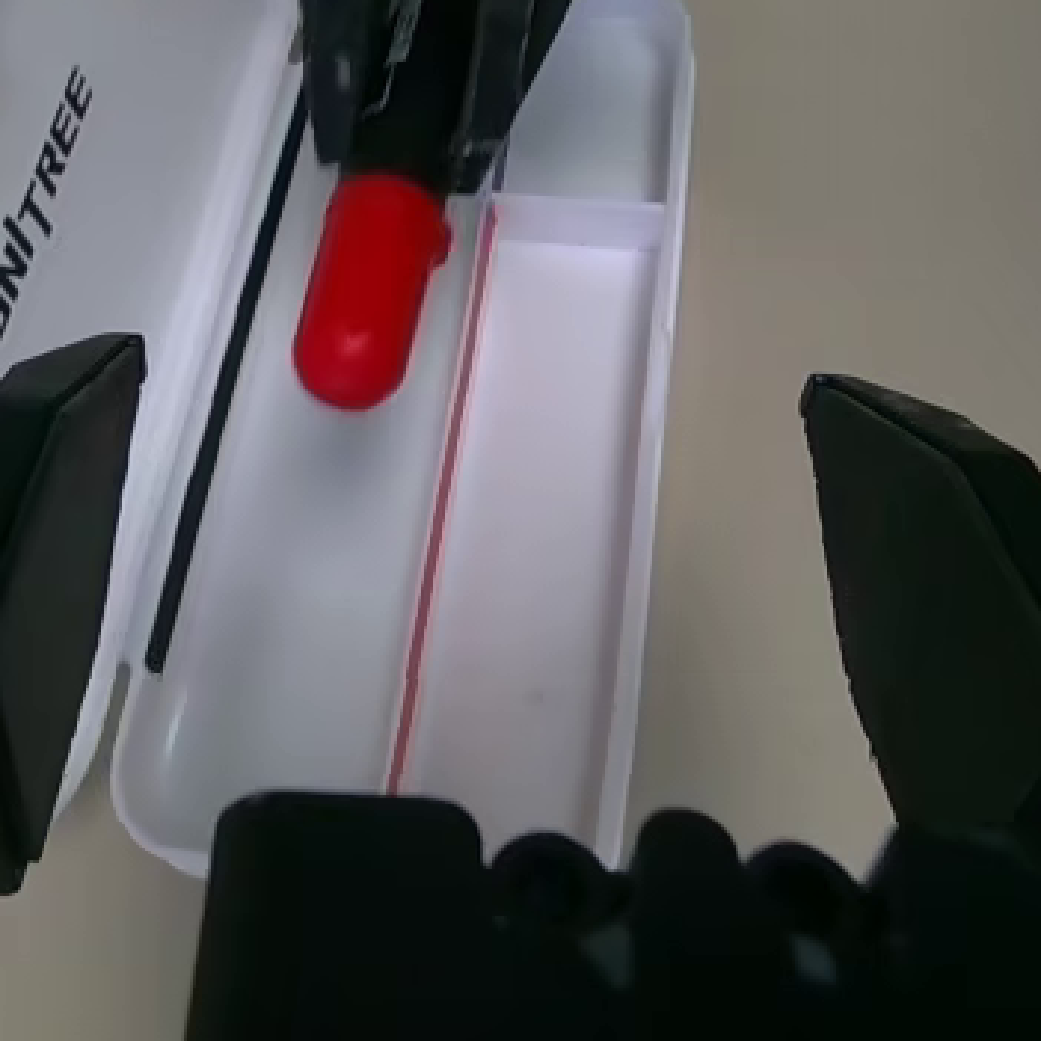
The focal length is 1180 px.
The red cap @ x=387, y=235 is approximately 2 cm in width.
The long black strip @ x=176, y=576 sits 23 cm from the camera.
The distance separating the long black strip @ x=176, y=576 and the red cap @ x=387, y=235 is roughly 8 cm.
